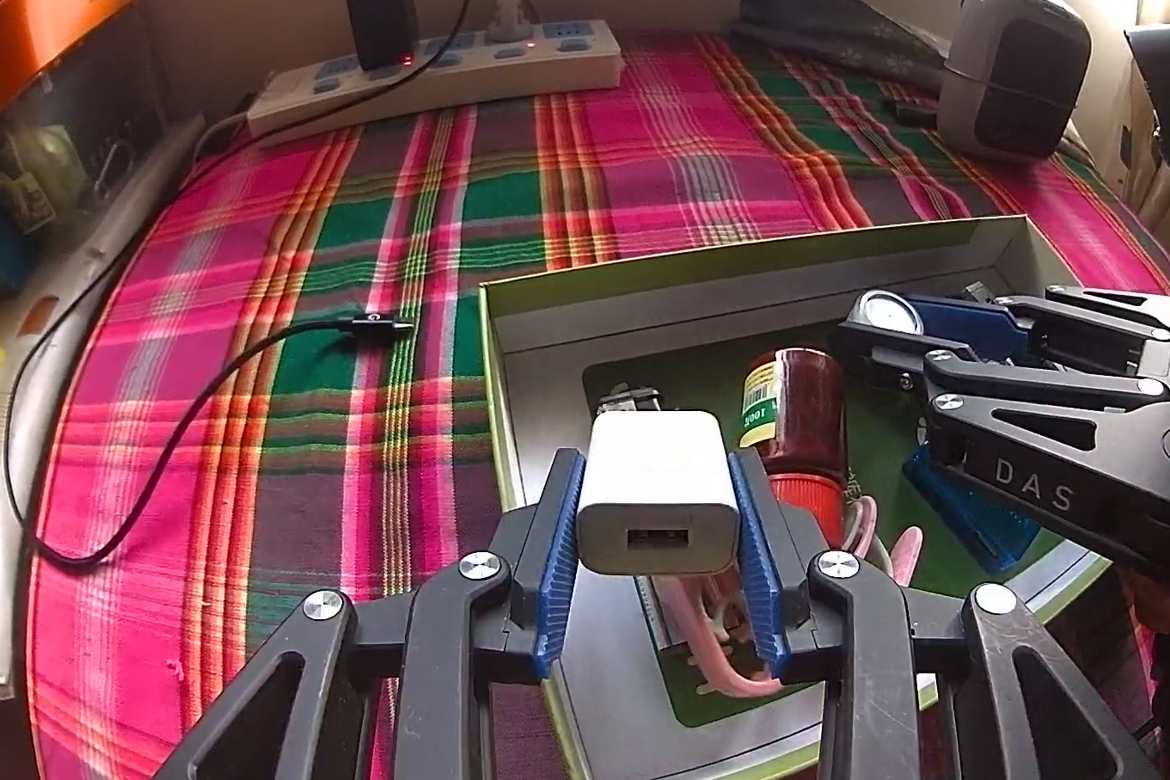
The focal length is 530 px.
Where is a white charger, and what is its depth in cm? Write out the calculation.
Position in the image: (655, 489)
Edge pixels: (582, 490), (734, 496)
Size in the image = √((734 - 582)² + (496 - 490)²) = 152 px
Actual size ≈ 3.0 cm
Distance from the camera = focal length · actual size / size in the image = 530 · 3.0 / 152 = 10.5 cm
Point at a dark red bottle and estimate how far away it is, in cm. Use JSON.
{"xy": [794, 422], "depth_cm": 13.4}
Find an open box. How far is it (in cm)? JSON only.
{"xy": [739, 267], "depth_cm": 17.7}
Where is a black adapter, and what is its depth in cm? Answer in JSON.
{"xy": [382, 15], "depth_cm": 25.6}
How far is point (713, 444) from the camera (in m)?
0.12
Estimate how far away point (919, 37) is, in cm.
35.9
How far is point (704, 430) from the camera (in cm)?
11.8
